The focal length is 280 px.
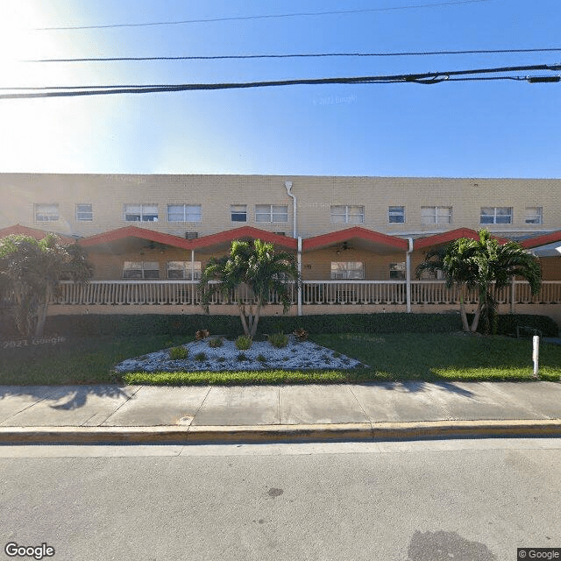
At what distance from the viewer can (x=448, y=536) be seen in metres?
2.30

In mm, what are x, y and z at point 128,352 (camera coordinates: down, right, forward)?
(1871, -3936, 7375)

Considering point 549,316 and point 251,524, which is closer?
point 251,524

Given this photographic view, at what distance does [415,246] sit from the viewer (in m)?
10.6

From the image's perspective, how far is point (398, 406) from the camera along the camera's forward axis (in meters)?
4.49

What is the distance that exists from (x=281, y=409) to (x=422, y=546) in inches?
96.3

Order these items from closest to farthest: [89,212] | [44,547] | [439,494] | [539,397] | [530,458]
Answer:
[44,547], [439,494], [530,458], [539,397], [89,212]

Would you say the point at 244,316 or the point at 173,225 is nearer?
the point at 244,316

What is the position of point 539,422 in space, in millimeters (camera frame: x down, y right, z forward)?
(1975, 3591, 3951)

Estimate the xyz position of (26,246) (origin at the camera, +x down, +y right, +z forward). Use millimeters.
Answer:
(-936, -7040, 7906)

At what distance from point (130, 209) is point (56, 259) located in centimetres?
614

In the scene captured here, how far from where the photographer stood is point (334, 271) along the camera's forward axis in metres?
13.5

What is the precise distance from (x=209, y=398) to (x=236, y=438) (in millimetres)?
1253

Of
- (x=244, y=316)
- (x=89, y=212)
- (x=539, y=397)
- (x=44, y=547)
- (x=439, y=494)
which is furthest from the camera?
(x=89, y=212)

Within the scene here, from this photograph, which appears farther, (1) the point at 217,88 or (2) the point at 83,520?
(1) the point at 217,88

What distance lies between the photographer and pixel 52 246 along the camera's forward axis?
338 inches

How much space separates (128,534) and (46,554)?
0.58m

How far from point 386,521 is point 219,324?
7680mm

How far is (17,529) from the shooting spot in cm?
240

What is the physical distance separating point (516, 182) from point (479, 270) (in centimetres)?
927

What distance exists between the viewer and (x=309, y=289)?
1086 centimetres

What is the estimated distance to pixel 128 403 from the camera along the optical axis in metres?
4.64

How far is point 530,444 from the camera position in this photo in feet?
11.9
